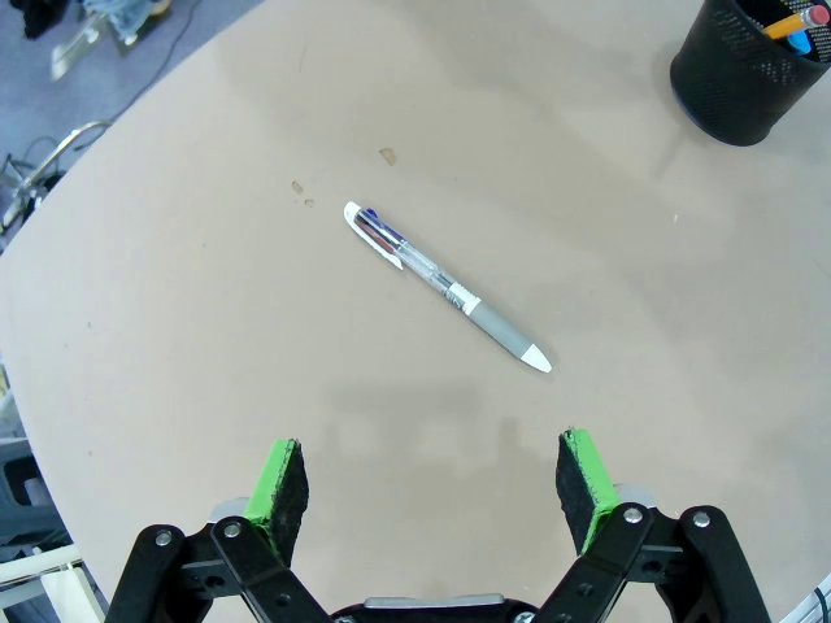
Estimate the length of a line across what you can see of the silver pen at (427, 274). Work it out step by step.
Real size ≈ 14.1 cm
Edges: (346, 207), (547, 373)
Size in the image = √((547 - 346)² + (373 - 207)²) = 261 px
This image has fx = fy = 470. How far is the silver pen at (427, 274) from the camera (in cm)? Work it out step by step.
Distance = focal length · real size / size in the image = 470 · 14.1 / 261 = 25.4 cm
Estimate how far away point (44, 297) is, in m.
0.295
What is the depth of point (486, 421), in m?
0.240
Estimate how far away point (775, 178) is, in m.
0.228
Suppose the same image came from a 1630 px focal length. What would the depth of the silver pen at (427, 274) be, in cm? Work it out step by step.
Distance = focal length · real size / size in the image = 1630 · 14.1 / 261 = 88.1 cm
